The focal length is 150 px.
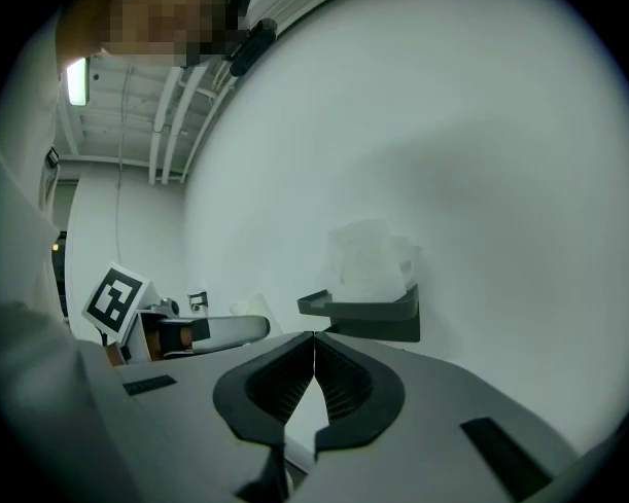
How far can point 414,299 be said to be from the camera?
0.148m

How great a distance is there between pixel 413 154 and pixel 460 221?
0.425 ft

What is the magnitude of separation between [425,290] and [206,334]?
0.282 metres

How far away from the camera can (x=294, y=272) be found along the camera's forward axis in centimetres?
36.7

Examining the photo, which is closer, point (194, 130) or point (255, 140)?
point (255, 140)

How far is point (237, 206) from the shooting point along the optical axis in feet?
1.855

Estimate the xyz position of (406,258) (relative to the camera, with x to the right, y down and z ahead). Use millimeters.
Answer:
(142, 11, 219)

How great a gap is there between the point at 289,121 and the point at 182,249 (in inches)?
77.58

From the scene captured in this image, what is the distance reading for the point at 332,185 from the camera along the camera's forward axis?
0.990 ft

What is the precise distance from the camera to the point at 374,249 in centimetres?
17.9

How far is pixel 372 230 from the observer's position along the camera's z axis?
17.9cm

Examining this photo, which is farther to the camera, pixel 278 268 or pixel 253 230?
pixel 253 230

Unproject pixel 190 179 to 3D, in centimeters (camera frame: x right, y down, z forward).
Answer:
(-142.8, -83.3, 143.9)

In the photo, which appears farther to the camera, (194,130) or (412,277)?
(194,130)

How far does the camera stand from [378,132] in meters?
0.236

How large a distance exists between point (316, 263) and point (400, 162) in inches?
9.81

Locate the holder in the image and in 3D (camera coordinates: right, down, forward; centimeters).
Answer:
(367, 313), at (6.1, 7.2, 16.9)

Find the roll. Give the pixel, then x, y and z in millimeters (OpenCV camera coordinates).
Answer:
(371, 261), at (68, 12, 179)

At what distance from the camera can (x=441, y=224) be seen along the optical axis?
0.612 ft
